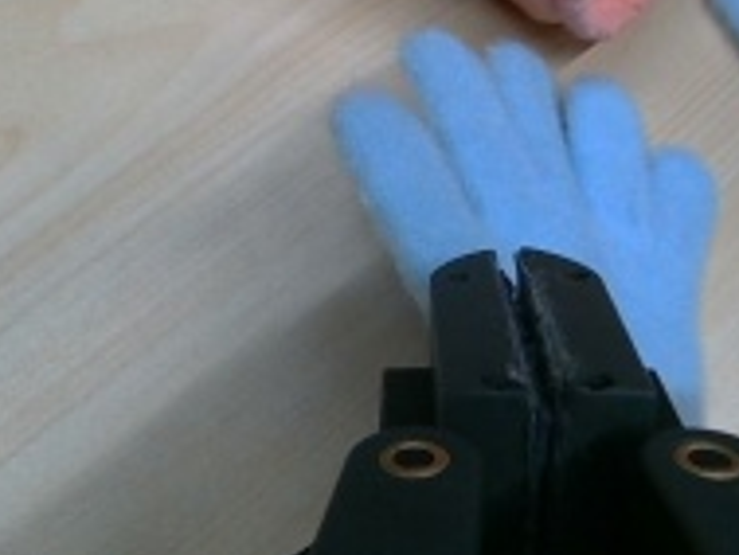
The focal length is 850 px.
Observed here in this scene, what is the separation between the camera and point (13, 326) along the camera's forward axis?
14.5 centimetres

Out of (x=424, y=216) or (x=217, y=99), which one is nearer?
(x=424, y=216)

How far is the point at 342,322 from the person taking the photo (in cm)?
15.4

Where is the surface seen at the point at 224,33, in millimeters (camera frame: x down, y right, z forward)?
(-50, -29, 176)

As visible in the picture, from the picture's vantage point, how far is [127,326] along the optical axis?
0.148 m

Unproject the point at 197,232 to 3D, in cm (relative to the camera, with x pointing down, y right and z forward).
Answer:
(-0.8, -3.1, 15.7)

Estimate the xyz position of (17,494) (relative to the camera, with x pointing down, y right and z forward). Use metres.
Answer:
(0.033, -0.054, 0.135)

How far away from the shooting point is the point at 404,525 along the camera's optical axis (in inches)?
2.51

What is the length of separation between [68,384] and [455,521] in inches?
3.78

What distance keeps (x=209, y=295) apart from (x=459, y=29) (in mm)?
83

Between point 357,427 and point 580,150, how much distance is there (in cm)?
7.2

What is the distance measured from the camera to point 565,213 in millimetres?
158

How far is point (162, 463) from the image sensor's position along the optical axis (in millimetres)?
140

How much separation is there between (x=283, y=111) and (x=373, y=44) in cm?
2.6

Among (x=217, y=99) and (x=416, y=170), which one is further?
(x=217, y=99)

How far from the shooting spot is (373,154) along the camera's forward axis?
15.2 cm

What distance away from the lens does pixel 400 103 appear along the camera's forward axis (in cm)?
17.6

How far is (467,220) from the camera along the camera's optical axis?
5.59 inches

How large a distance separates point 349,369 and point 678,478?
0.289 feet

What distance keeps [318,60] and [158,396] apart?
77 mm
